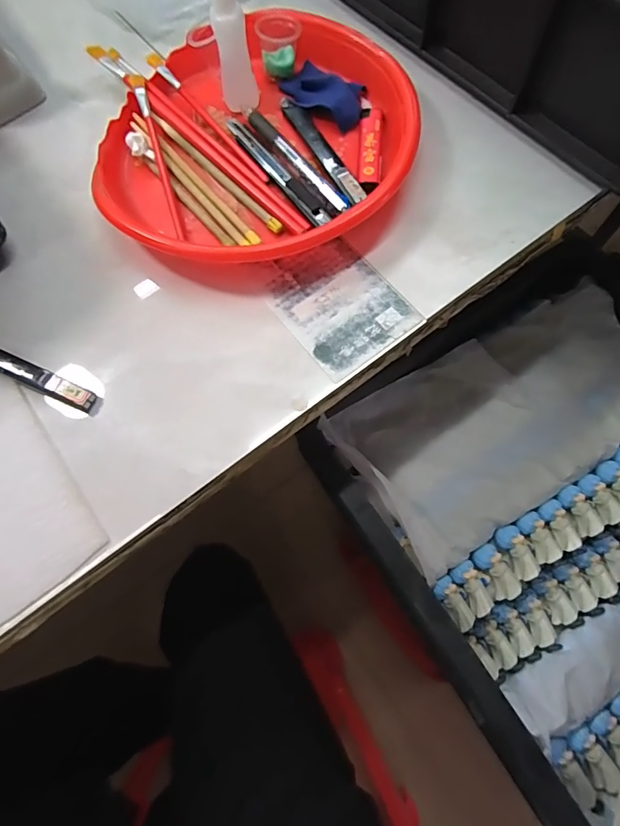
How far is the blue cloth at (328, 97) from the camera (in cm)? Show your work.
Edge pixels: (282, 79), (358, 124)
Actual size across the line of sight ≈ 7.5 cm
Size in pixels = √((358 − 282)² + (124 − 79)²) = 88 px
Focal length ≈ 430 px
Distance from the camera = focal length × actual size ÷ size in pixels = 430 × 7.5 ÷ 88 = 36.6 cm
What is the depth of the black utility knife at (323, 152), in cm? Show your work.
Edge pixels: (284, 99), (360, 202)
Actual size across the line of sight ≈ 10.2 cm
Size in pixels = √((360 − 284)² + (202 − 99)²) = 128 px
Distance from the camera = focal length × actual size ÷ size in pixels = 430 × 10.2 ÷ 128 = 34.3 cm
